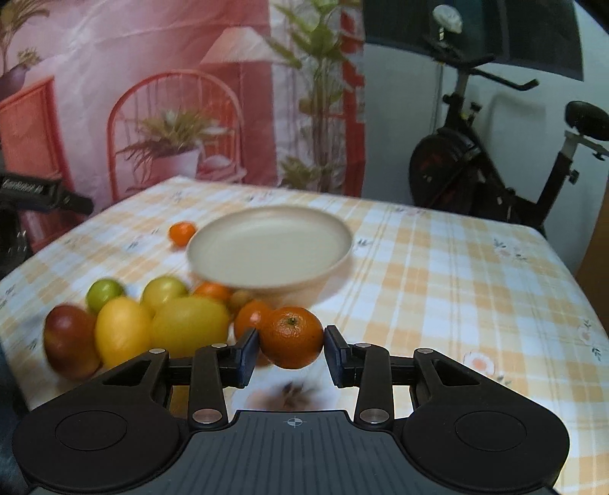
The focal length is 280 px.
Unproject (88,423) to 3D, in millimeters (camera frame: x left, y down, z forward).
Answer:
(46, 36, 44)

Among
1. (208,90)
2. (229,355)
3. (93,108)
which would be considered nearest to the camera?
(229,355)

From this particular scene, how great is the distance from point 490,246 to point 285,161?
0.73 meters

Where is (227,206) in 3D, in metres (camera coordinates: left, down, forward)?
(0.117, -0.109, 0.499)

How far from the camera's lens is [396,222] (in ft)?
1.35

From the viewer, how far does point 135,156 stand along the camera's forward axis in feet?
2.19

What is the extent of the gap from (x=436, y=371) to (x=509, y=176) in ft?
4.78

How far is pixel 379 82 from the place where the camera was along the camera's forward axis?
4.003ft

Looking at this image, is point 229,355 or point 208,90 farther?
point 208,90

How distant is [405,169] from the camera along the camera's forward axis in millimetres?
1473

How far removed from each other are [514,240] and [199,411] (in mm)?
488

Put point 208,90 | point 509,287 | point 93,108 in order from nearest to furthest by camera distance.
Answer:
point 509,287, point 93,108, point 208,90

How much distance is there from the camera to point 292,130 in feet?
2.84

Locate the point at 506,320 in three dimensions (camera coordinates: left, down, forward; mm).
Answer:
(-214, 54, 220)

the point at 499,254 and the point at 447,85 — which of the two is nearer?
the point at 499,254

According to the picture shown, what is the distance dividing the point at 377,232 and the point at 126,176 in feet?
2.26

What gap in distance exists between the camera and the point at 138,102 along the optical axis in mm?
592

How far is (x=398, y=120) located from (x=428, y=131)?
0.20m

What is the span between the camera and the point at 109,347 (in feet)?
0.57

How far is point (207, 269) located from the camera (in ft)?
1.04

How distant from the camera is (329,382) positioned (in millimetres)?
193

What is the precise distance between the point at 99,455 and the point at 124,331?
167 mm
